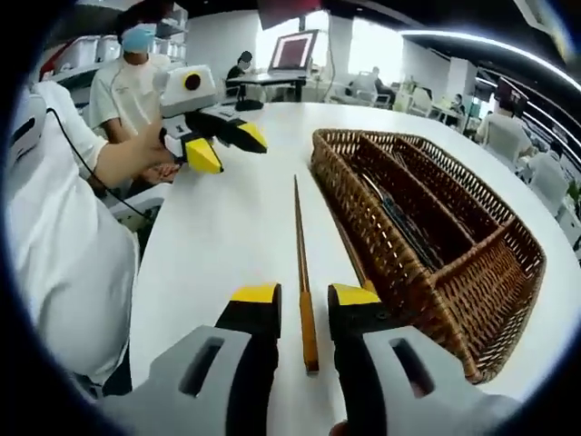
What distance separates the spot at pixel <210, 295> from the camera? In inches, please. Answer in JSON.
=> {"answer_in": 5.0}
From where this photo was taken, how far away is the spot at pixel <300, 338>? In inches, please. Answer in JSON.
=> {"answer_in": 4.4}
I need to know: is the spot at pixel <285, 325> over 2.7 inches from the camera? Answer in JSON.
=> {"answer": true}
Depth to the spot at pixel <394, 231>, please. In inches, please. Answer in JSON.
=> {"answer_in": 4.8}
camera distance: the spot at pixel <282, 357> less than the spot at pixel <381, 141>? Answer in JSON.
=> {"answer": true}
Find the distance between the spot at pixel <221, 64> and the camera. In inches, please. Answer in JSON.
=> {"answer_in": 106.6}
